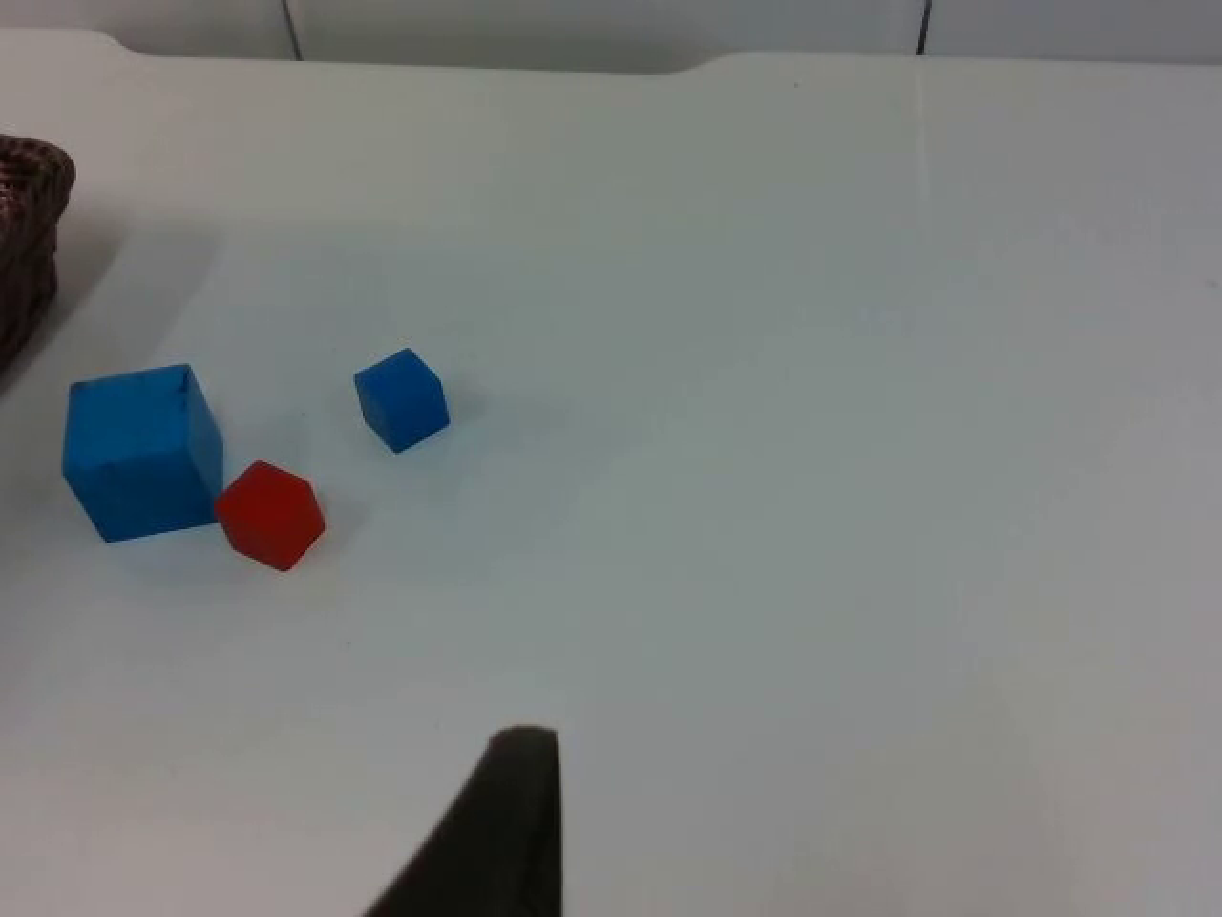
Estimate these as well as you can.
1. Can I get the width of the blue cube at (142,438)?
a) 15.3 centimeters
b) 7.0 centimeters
b) 7.0 centimeters
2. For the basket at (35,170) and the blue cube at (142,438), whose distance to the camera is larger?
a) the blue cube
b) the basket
b) the basket
